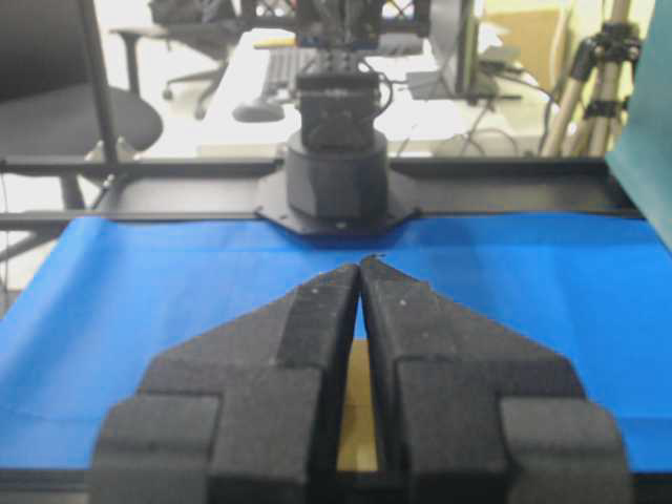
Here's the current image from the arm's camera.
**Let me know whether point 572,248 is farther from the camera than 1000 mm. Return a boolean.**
false

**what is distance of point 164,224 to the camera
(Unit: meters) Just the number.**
0.820

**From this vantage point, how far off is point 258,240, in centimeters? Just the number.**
78.3

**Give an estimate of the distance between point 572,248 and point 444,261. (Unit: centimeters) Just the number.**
14.9

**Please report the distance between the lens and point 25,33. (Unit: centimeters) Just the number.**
161.6

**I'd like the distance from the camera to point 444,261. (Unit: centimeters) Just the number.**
73.8

